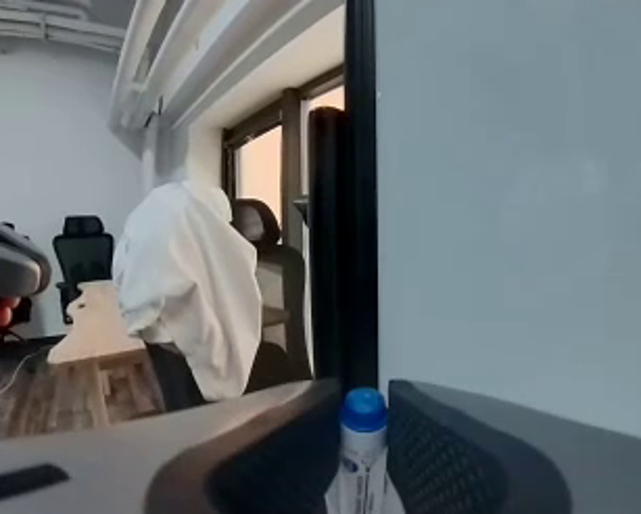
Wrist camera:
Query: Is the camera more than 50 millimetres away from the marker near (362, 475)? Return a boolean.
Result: True
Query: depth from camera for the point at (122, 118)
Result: Depth: 2435 millimetres.
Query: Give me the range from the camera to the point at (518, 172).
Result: The depth is 109 millimetres.
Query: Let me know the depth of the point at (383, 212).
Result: The depth is 157 millimetres.
